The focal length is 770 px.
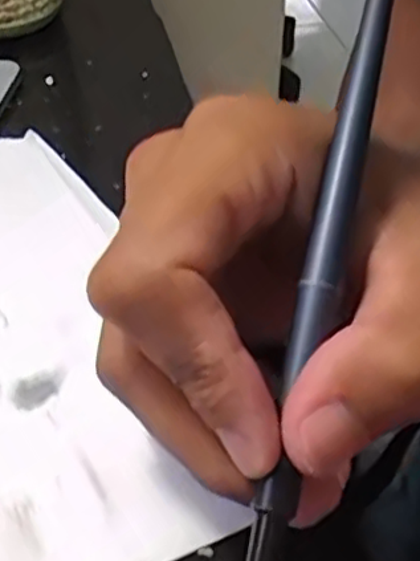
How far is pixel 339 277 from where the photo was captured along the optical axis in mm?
161

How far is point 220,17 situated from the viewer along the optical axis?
120.1 cm

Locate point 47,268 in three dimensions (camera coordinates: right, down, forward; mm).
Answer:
(-73, -5, 341)

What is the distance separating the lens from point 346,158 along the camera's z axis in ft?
0.55

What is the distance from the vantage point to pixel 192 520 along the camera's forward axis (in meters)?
0.17

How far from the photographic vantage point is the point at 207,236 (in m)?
0.14

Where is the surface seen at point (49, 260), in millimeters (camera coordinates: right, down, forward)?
(-71, -9, 341)

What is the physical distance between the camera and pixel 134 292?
139 millimetres

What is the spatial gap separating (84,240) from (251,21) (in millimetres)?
997

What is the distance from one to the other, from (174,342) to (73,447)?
64mm

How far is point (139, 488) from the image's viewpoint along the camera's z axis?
0.18 metres

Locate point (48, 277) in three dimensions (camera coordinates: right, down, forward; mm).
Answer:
(-73, -1, 343)

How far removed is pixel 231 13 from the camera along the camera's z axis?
1215mm

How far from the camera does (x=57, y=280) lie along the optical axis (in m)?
0.34

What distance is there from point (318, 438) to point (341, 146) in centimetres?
6.2
